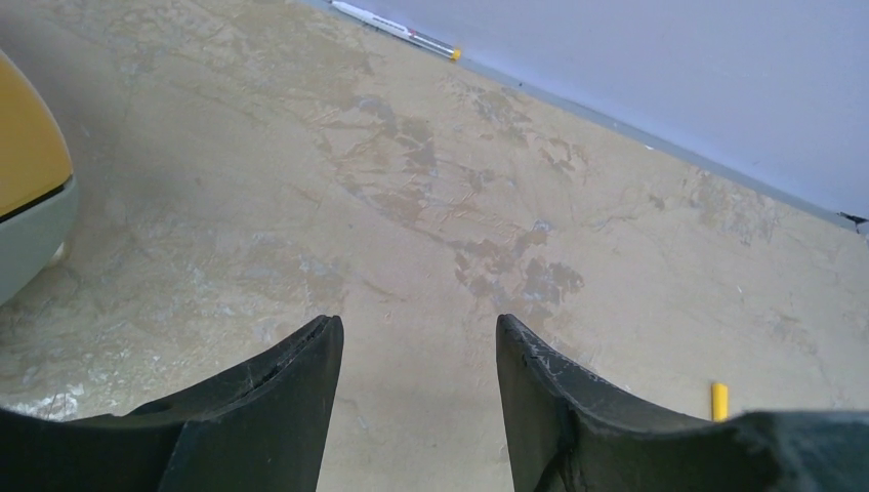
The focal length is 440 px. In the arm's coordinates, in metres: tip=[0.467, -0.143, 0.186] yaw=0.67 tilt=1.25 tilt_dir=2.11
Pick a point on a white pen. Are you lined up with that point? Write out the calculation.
White pen: pixel (394, 28)
Going straight down, the gripper lands at: (330, 374)
Gap right in the picture ≈ 0.026 m
Gap up in the picture ≈ 0.313 m
Picture right, in the arm's axes = (cos(yaw), sin(yaw)) = (cos(0.67), sin(0.67)) = (0.784, 0.621)
Picture up, in the arm's axes = (-sin(yaw), cos(yaw)) = (-0.621, 0.784)
Move = gap right · picture right + gap up · picture up = 0.026 · (0.784, 0.621) + 0.313 · (-0.621, 0.784) = (-0.174, 0.262) m
New position = tip + move = (0.467, -0.143) + (-0.174, 0.262) = (0.293, 0.119) m
Length of the move = √((-0.174)² + 0.262²) = 0.315 m
Lined up (within 0.02 m)? 0.315 ≥ 0.02, so no
